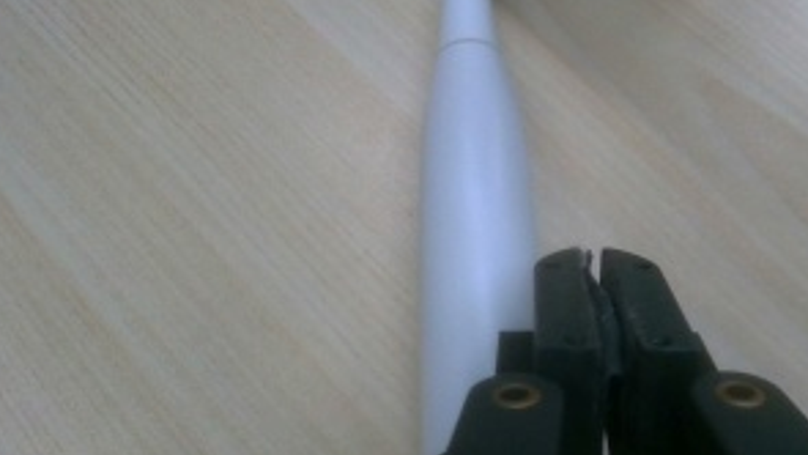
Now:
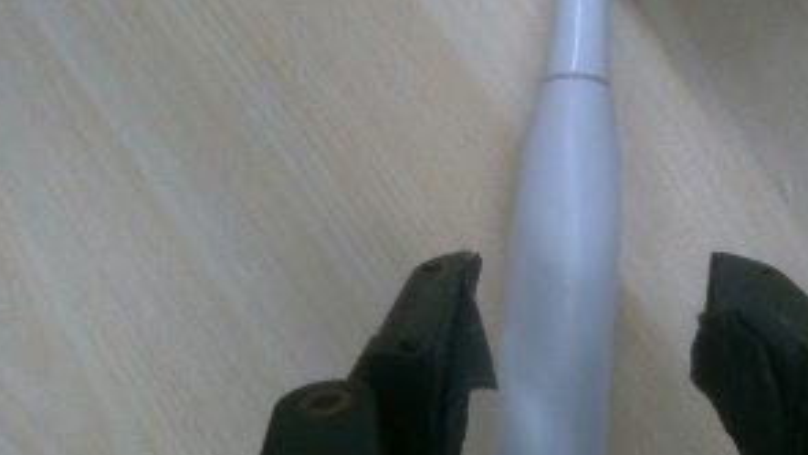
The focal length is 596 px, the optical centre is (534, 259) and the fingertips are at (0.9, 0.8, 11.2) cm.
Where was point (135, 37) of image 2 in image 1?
[18, 81]
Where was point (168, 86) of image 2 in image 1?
[50, 120]
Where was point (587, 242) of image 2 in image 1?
[493, 187]
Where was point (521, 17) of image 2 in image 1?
[410, 31]
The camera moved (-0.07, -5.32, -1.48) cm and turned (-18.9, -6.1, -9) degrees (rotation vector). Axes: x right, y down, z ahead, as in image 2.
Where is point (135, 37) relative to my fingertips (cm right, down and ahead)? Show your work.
In image 1: (18, 81)
Lens distortion: small
Corrected for the turn = (18, 81) rotated by (18.9, 6.1, 9) degrees = (88, -226)
Disparity in y = -226 - 37 = -263 px
Pixels from centre = -226 - 259 = -485 px
Depth = (focal length * move down - pixels from centre * move ahead) / disparity = (596 * (-5.32) - (-485) * (-1.48)) / (-263) = (-3170.72 - 717.8) / (-263) = -3888.52 / (-263) = 14.8 cm
Right of the camera = (x - centre x) * depth / focal length = (135 - 534) * 14.8 / 596 = -9.9 cm
Down from the camera = (y - centre y) * depth / focal length = (37 - 259) * 14.8 / 596 = -5.5 cm
From the fingertips = (right, down, depth) - fingertips = (-9.9, -5.5, 14.8) - (0.9, 0.8, 11.2) = (-10.8, -6.3, 3.6) cm
Between the fingers? no
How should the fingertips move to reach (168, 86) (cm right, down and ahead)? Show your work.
In image 1: (50, 120)
Lens distortion: small
Corrected for the turn = (50, 120) rotated by (18.9, 6.1, 9) degrees = (125, -172)
Disparity in y = -172 - 86 = -258 px
Pixels from centre = -172 - 259 = -431 px
Depth = (focal length * move down - pixels from centre * move ahead) / disparity = (596 * (-5.32) - (-431) * (-1.48)) / (-258) = (-3170.72 - 637.88) / (-258) = -3808.6 / (-258) = 14.8 cm
Right of the camera = (x - centre x) * depth / focal length = (168 - 534) * 14.8 / 596 = -9.1 cm
Down from the camera = (y - centre y) * depth / focal length = (86 - 259) * 14.8 / 596 = -4.3 cm
From the fingertips = (right, down, depth) - fingertips = (-9.1, -4.3, 14.8) - (0.9, 0.8, 11.2) = (-10.0, -5.1, 3.6) cm
Between the fingers? no
